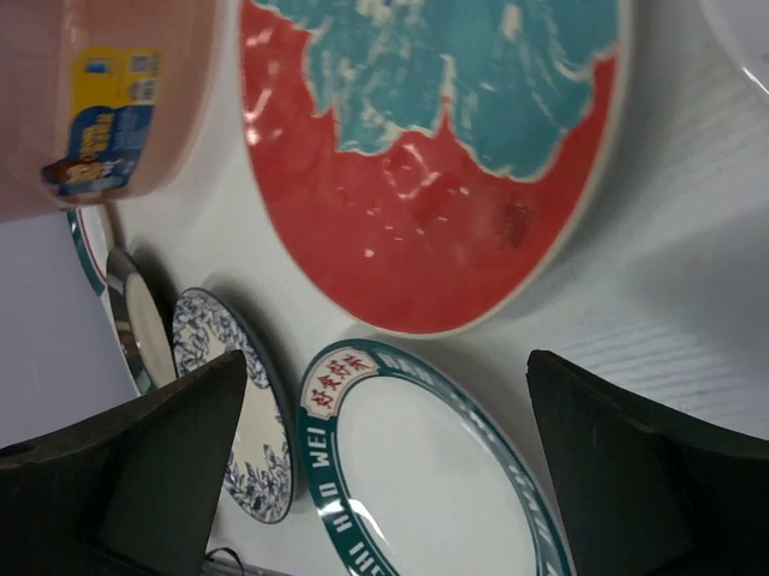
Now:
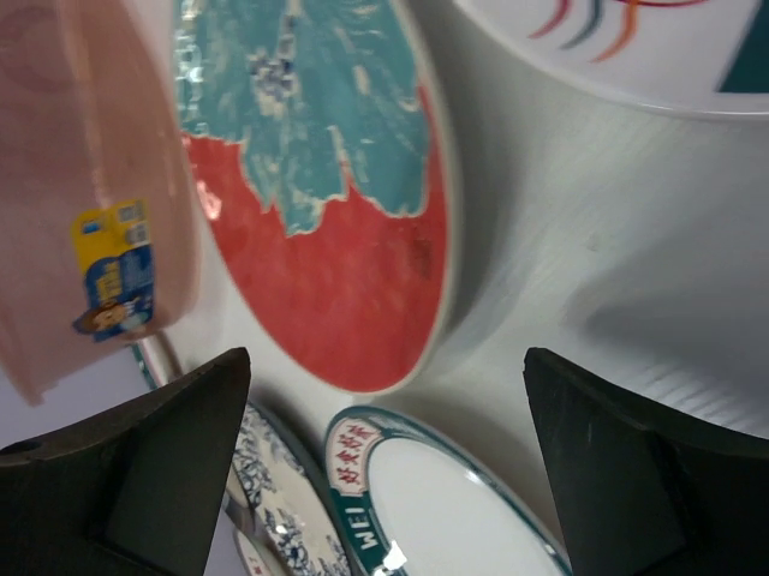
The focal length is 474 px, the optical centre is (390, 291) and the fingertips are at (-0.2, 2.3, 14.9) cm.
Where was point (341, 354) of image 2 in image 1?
[367, 285]
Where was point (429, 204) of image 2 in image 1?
[547, 176]
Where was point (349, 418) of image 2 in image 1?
[351, 348]
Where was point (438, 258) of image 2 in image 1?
[539, 232]
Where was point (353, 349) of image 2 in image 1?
[385, 285]
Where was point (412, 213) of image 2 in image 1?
[518, 177]
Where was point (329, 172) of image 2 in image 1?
[423, 102]
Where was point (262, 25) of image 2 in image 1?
out of view
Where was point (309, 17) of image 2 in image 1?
out of view
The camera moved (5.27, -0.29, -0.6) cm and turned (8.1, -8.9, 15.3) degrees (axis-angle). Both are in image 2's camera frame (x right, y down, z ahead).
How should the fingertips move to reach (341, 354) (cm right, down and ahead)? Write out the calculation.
In image 1: (367, 285)
Lens distortion: small
Corrected for the turn = (367, 285) rotated by (-8.1, 8.9, -15.3) degrees = (448, 348)
Shift in x = 448 - 341 = 107 px
Pixels from centre = 448 - 390 = 58 px
Depth = (focal length · move right - pixels from centre · move ahead) / shift = (474 · 5.27 - 58 · (-0.6)) / 107 = (2497.98 - (-34.8)) / 107 = 2532.78 / 107 = 23.7 cm
Right of the camera = (x - centre x) · depth / focal length = (341 - 390) · 23.7 / 474 = -2.4 cm
Down from the camera = (y - centre y) · depth / focal length = (354 - 291) · 23.7 / 474 = 3.1 cm
Offset = (right, down, depth) - fingertips = (-2.4, 3.1, 23.7) - (-0.2, 2.3, 14.9) = (-2.2, 0.8, 8.8) cm
Between the fingers? no
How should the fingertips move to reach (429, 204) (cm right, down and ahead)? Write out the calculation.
In image 1: (547, 176)
Lens distortion: small
Corrected for the turn = (547, 176) rotated by (-8.1, 8.9, -15.3) degrees = (597, 192)
Shift in x = 597 - 429 = 168 px
Pixels from centre = 597 - 390 = 207 px
Depth = (focal length · move right - pixels from centre · move ahead) / shift = (474 · 5.27 - 207 · (-0.6)) / 168 = (2497.98 - (-124.2)) / 168 = 2622.18 / 168 = 15.6 cm
Right of the camera = (x - centre x) · depth / focal length = (429 - 390) · 15.6 / 474 = 1.3 cm
Down from the camera = (y - centre y) · depth / focal length = (204 - 291) · 15.6 / 474 = -2.9 cm
Offset = (right, down, depth) - fingertips = (1.3, -2.9, 15.6) - (-0.2, 2.3, 14.9) = (1.5, -5.2, 0.7) cm
Between the fingers? no
